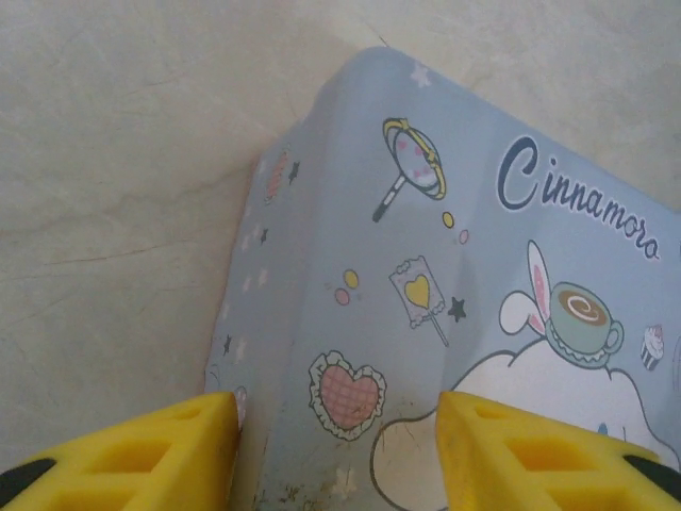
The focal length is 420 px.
what is distance between the tin seen at [426, 266] and the surface at [563, 404]
Give it in inches.
Estimated: 2.6 inches.
Is the tin seen at [426, 266] less than 8.2 inches out from the lens? Yes or no?
yes
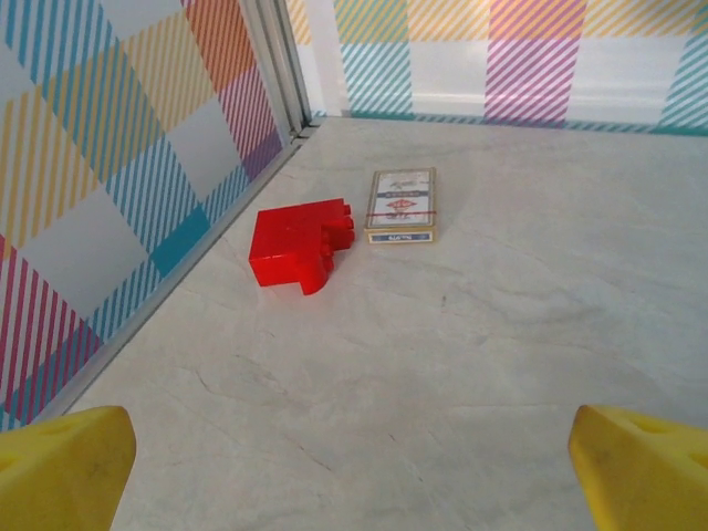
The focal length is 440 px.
what is distance between the small card deck seen at [401, 205] and the red block seen at [299, 246]
Give it in inches.
Estimated: 3.9 inches.
Is the small card deck seen at [401, 205] less than 9 inches out from the lens? Yes or no?
no
